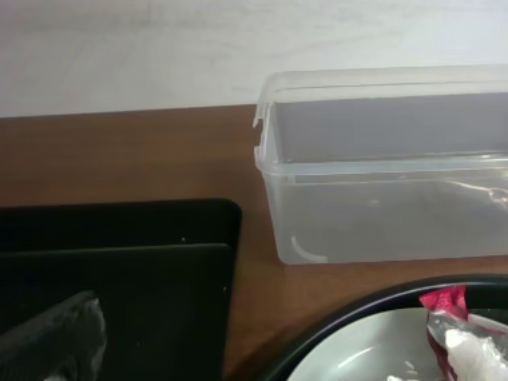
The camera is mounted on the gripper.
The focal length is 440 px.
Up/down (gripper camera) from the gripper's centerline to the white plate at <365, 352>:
down
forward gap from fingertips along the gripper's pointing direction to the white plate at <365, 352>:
112 millimeters
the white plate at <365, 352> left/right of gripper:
right
